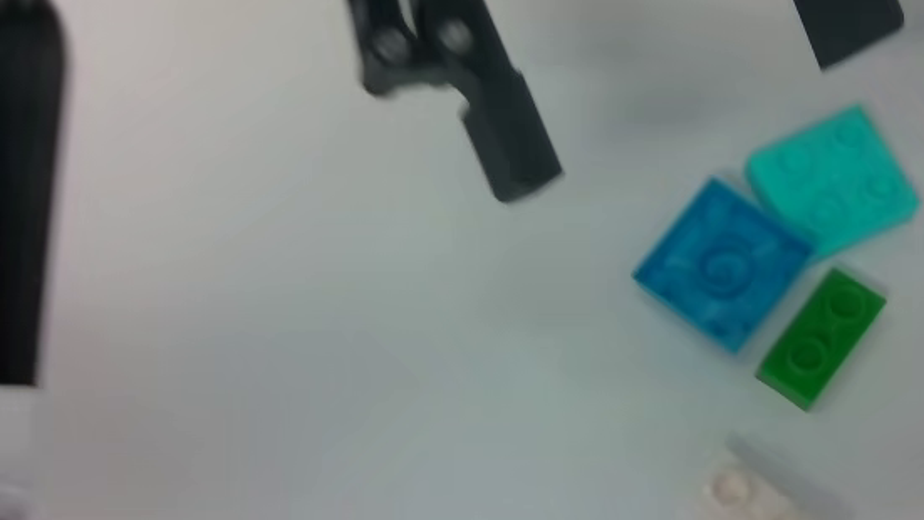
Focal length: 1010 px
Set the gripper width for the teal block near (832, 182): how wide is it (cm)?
3.3 centimeters
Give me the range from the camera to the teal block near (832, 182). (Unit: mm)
252 millimeters
